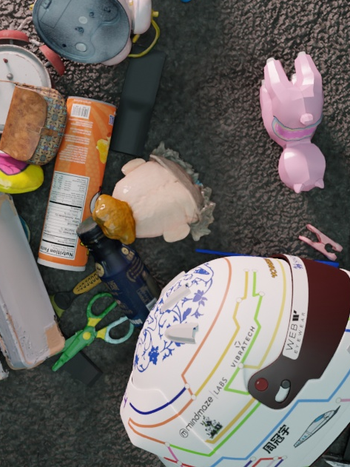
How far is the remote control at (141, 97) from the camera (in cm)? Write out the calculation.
Edge pixels: (151, 51), (128, 154)
Real size across the line of sight ≈ 13.6 cm
Apparent size = sqrt((151 - 128)^2 + (154 - 51)^2) = 106 px
Focal length ≈ 680 px
Distance from the camera = focal length * real size / apparent size = 680 * 13.6 / 106 = 87.2 cm
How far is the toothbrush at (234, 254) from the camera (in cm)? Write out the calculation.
Edge pixels: (196, 250), (338, 264)
Real size across the line of sight ≈ 18.7 cm
Apparent size = sqrt((338 - 196)^2 + (264 - 250)^2) = 143 px
Distance from the camera = focal length * real size / apparent size = 680 * 18.7 / 143 = 88.9 cm
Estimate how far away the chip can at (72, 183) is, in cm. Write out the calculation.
Edge pixels: (93, 99), (60, 269)
Real size across the line of sight ≈ 21.9 cm
Apparent size = sqrt((93 - 60)^2 + (269 - 99)^2) = 173 px
Distance from the camera = focal length * real size / apparent size = 680 * 21.9 / 173 = 86.1 cm
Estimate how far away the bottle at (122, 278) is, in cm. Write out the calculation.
Edge pixels: (84, 220), (149, 312)
Real size across the line of sight ≈ 14.0 cm
Apparent size = sqrt((149 - 84)^2 + (312 - 220)^2) = 113 px
Distance from the camera = focal length * real size / apparent size = 680 * 14.0 / 113 = 84.2 cm
